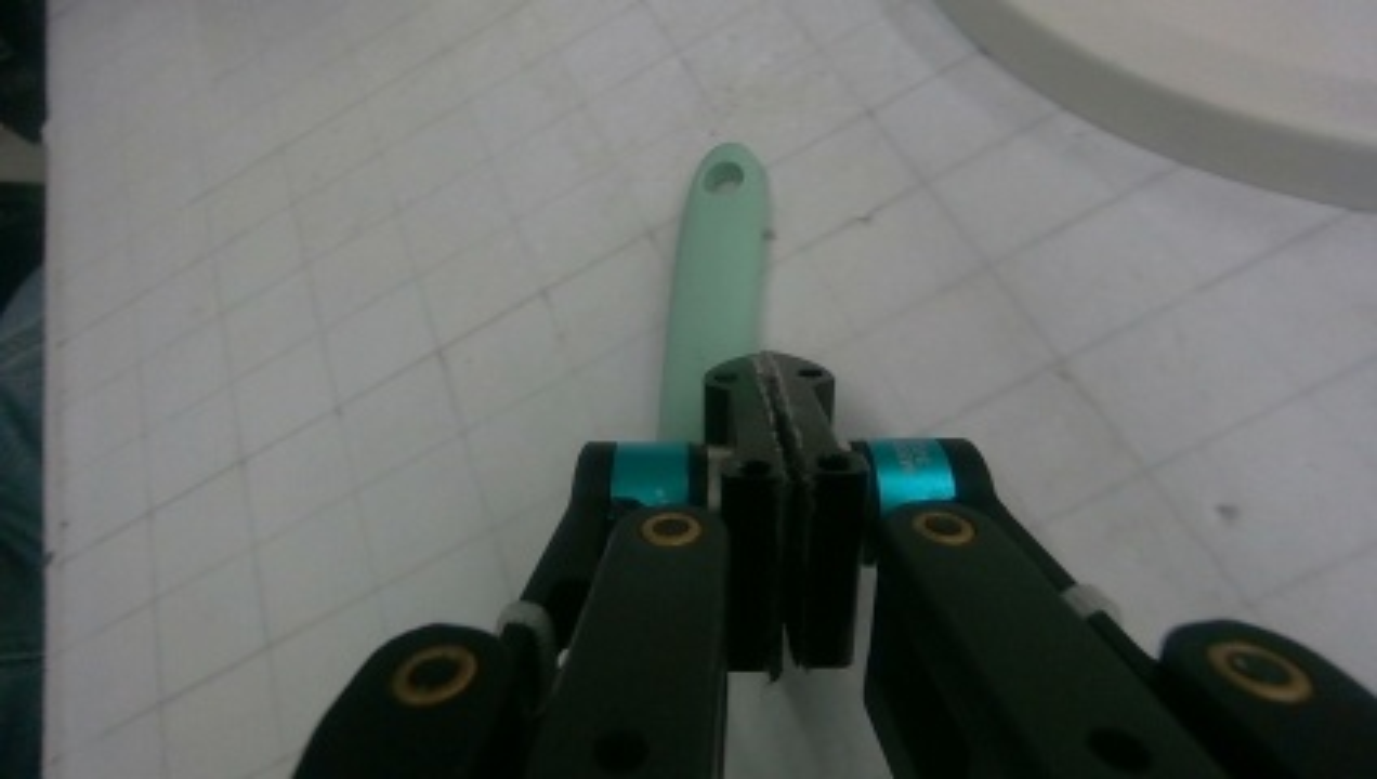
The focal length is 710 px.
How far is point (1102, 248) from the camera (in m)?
0.111
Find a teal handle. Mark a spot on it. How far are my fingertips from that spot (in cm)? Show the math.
Where the fingertips would meet: at (745, 429), depth: about 11.2 cm
Teal handle: at (725, 225), depth: about 12.5 cm
Forward = object depth - fingertip depth = 12.5 - 11.2 = 1.3 cm
Right of the fingertips: about -0.2 cm
Down from the fingertips: about -3.5 cm
Distance = sqrt(forward^2 + right^2 + down^2) = sqrt(1.3^2 + (-0.2)^2 + (-3.5)^2) = 3.7 cm
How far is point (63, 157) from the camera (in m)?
0.202
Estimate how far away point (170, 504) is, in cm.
14.5
